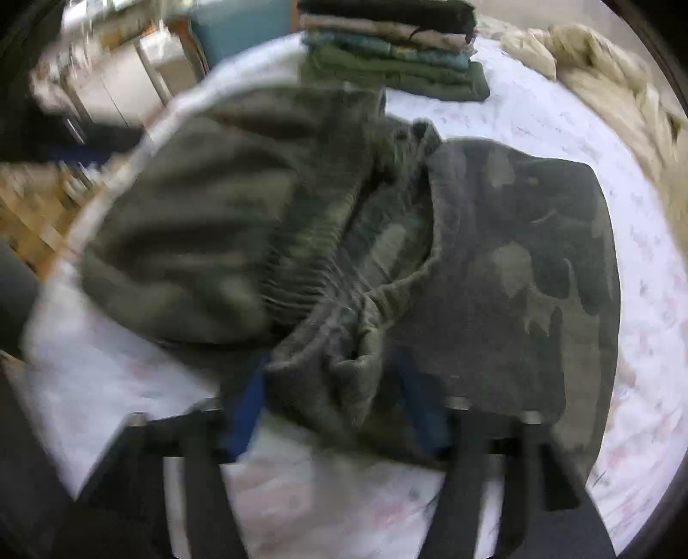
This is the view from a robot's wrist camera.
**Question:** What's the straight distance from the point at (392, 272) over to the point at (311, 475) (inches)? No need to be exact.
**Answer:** Approximately 5 in.

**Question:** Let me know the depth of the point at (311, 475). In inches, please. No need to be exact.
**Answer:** 4 in, roughly.

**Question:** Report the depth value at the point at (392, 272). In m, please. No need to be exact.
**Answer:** Around 0.15 m.

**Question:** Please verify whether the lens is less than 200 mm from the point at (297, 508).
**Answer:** yes

